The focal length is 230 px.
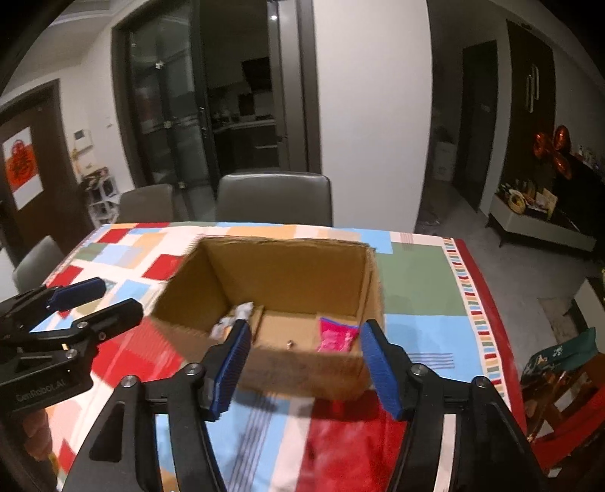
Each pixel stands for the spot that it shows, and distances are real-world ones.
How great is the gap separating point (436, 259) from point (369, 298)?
31.3 centimetres

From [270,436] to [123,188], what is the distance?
86.82 inches

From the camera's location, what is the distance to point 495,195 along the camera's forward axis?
1647mm

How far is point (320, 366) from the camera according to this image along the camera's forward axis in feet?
0.600

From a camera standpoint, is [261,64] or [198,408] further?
[261,64]

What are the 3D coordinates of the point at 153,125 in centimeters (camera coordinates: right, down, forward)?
(-115.0, -102.3, 125.8)

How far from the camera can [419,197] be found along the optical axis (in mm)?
1222

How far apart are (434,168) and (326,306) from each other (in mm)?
3320

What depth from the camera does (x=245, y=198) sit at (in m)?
0.675

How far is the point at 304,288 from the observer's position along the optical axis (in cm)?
33.2

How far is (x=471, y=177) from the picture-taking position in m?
2.209

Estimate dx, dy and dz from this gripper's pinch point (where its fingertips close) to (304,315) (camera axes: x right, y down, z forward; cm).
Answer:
(-0.3, 5.2, 23.9)

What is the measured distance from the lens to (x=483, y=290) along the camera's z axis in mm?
382

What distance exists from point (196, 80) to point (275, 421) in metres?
1.680

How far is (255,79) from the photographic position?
257.7cm

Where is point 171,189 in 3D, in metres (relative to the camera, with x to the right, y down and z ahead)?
(-0.476, -0.251, 0.700)

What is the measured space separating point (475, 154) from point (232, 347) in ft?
10.257

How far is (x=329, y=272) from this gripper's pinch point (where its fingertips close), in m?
0.180

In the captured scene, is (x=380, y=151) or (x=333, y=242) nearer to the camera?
(x=333, y=242)

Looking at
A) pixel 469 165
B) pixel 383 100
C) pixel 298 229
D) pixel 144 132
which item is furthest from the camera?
pixel 469 165

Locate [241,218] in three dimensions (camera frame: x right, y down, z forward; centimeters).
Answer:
(-20.0, -13.1, 69.0)

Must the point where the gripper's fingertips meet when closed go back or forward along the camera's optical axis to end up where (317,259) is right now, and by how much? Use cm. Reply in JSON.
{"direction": "forward", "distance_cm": 16.6}

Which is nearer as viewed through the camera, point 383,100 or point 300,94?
point 383,100

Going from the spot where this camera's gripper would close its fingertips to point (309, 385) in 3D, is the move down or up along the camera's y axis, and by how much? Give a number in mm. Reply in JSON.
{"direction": "down", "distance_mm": 96}

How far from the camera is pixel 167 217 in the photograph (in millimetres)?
714

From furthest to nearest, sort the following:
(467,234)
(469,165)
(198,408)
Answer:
(469,165), (467,234), (198,408)

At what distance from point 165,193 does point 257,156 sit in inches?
107.62
